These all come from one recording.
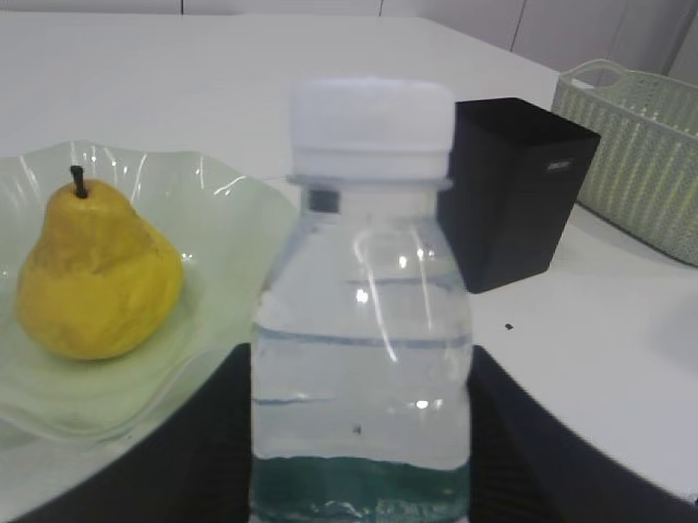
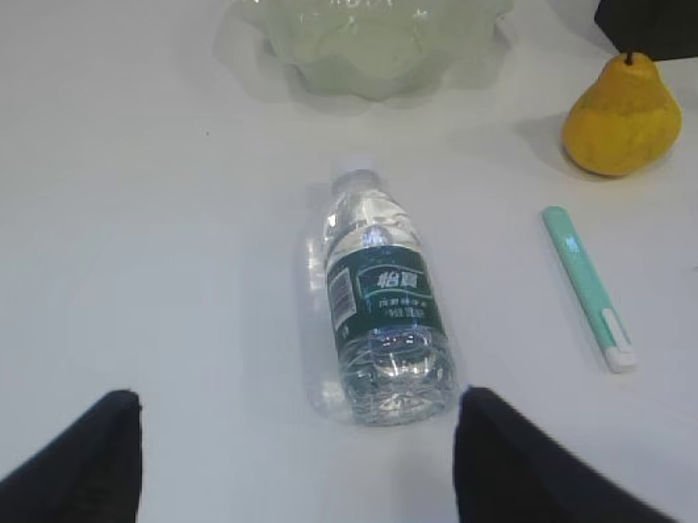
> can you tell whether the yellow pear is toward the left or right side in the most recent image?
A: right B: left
A: right
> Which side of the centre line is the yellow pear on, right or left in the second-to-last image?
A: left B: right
A: left
